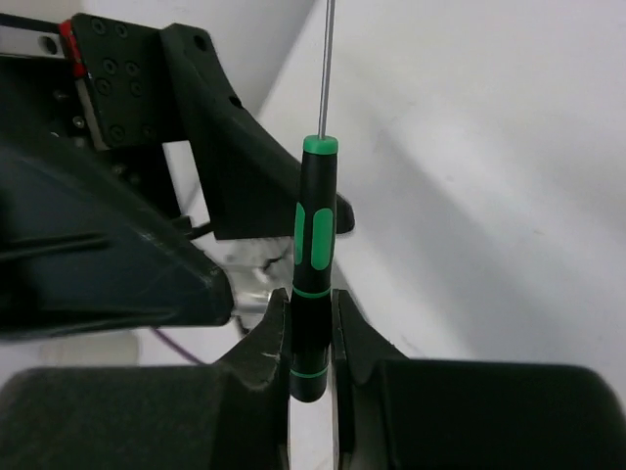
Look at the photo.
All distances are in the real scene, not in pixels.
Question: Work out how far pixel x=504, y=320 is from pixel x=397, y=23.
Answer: I'd say 0.306 metres.

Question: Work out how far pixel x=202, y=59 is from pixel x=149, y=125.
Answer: I'd say 0.040 metres.

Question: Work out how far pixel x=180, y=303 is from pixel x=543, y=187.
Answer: I'd say 0.252 metres.

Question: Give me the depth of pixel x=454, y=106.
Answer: 0.326 metres or so.

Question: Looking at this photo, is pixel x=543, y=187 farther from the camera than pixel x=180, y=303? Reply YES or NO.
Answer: YES.

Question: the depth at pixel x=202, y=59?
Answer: Maybe 0.179 metres.

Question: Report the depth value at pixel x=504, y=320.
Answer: Roughly 0.269 metres from the viewpoint.

